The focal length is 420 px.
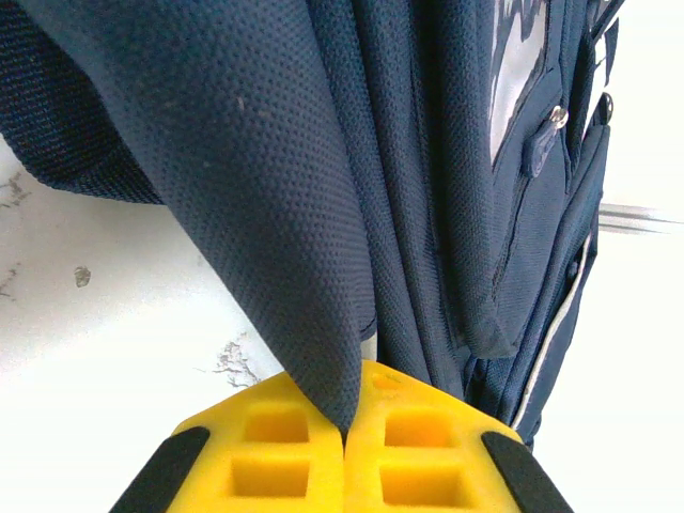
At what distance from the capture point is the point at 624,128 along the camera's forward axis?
531 mm

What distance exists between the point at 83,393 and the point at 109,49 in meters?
0.095

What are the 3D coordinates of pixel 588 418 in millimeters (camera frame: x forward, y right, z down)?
(581, 348, 230)

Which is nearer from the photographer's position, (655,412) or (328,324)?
(328,324)

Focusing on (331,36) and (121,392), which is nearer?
(331,36)

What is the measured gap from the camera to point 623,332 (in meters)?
0.612

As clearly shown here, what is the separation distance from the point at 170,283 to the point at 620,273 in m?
0.722

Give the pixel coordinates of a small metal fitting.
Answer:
(558, 115)

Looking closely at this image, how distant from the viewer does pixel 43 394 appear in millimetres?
100

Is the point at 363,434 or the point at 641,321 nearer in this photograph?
the point at 363,434

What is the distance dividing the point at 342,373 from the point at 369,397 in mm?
11

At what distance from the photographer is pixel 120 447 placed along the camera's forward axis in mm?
120

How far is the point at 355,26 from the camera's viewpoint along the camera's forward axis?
0.074 metres

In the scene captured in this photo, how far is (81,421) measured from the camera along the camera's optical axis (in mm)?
109

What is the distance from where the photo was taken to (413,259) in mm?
102

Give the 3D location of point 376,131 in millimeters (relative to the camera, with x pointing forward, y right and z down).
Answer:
(84, 7, -25)

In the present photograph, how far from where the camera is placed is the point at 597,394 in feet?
1.934

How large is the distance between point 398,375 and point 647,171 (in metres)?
0.662
